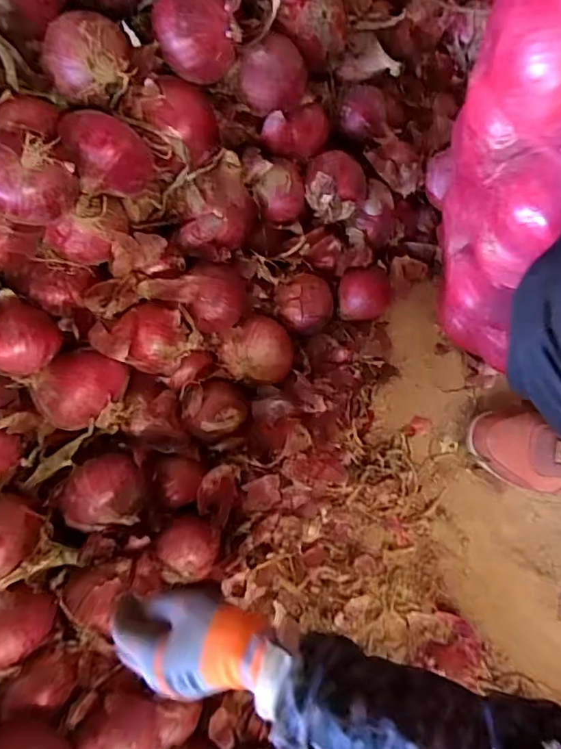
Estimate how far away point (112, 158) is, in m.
0.45
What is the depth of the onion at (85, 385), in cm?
54.2
